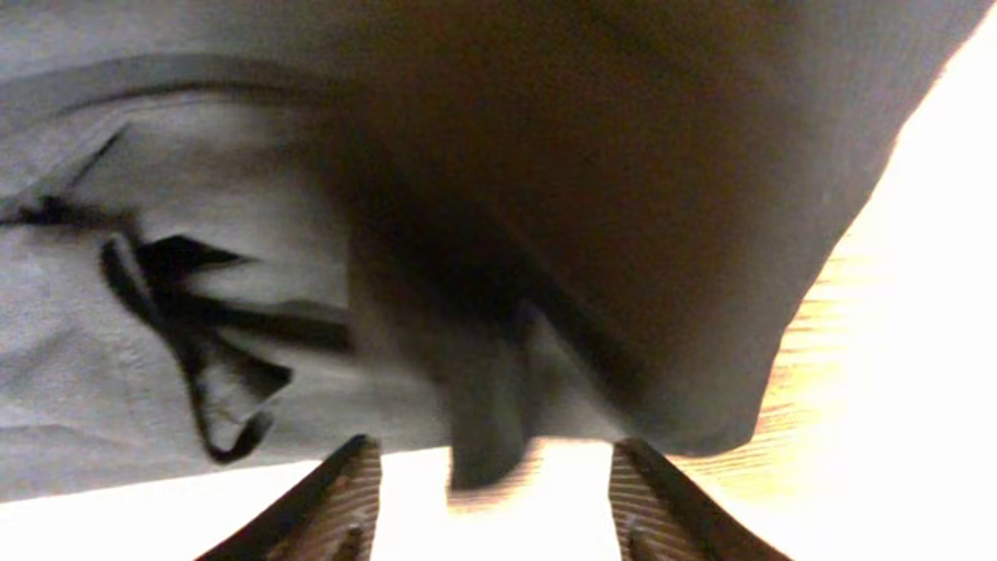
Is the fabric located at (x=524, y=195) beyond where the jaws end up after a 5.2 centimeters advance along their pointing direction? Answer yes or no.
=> yes
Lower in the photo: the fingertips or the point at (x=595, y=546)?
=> the point at (x=595, y=546)
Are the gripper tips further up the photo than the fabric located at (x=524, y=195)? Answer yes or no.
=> no
